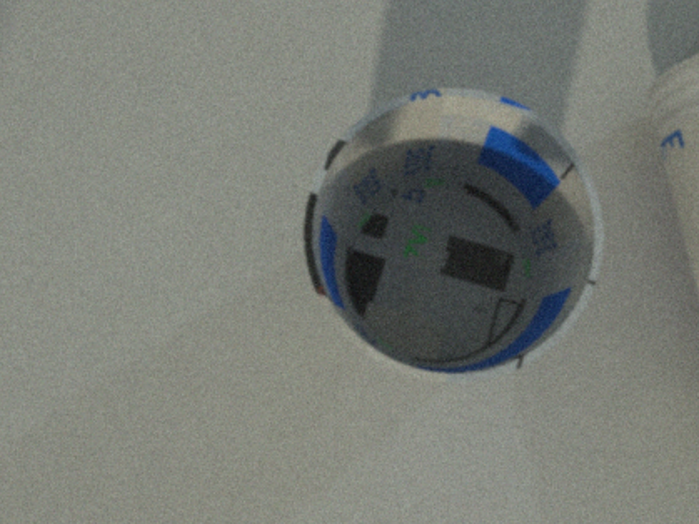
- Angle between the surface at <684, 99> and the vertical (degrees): 27 degrees
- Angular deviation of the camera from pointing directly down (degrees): 9 degrees
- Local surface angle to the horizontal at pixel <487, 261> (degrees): 0 degrees
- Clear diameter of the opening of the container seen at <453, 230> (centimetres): 5.9 cm
